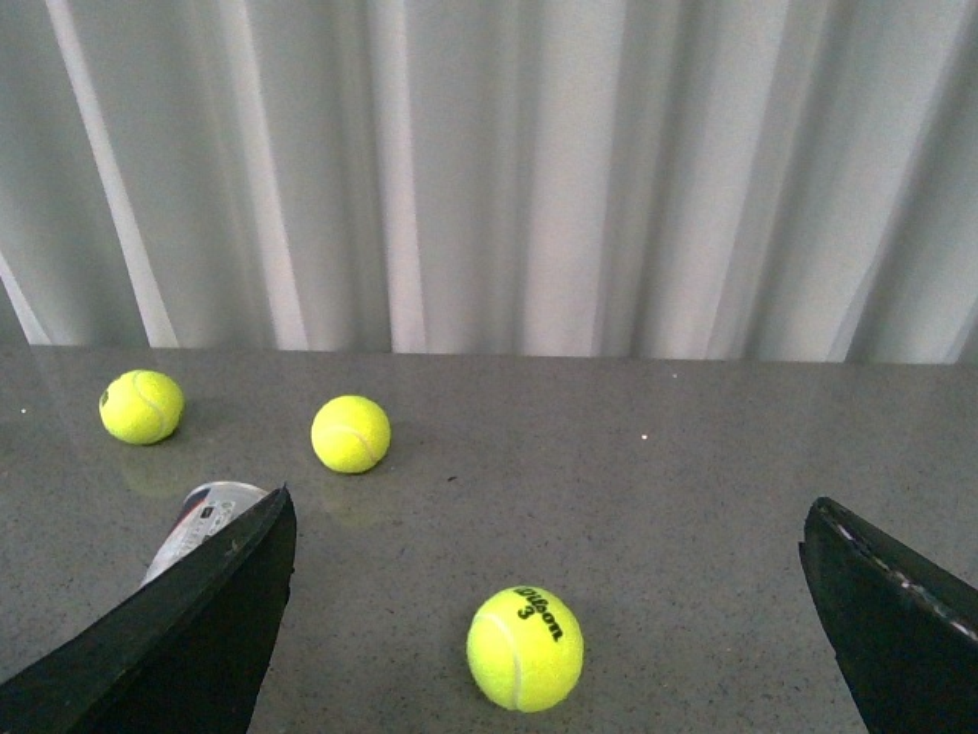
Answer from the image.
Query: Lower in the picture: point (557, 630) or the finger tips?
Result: point (557, 630)
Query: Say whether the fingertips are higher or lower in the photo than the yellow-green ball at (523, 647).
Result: higher
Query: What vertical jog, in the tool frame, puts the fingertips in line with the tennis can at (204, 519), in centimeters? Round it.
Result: down: 21
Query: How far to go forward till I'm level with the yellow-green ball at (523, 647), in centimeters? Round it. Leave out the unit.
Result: 12
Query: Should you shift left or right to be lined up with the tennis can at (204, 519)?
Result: left
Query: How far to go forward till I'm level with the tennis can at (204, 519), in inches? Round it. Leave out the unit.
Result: 8
